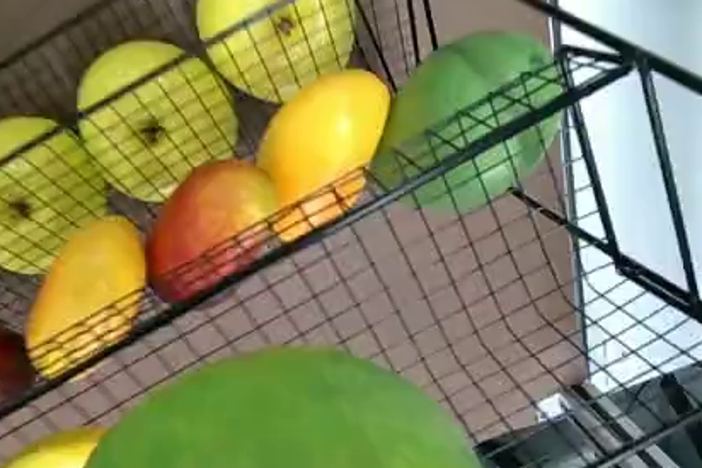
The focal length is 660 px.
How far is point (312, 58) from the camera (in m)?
0.442
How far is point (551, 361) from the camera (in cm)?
71.5
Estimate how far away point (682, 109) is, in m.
0.609
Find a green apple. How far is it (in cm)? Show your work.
Pixel: (171, 125)
Opposite edges: (91, 154), (213, 73)
Span in pixels = sqrt((213 - 91)**2 + (154 - 73)**2) = 146 px
True span ~ 10.0 cm
Distance = focal length * true span / span in pixels = 660 * 10.0 / 146 = 45.2 cm
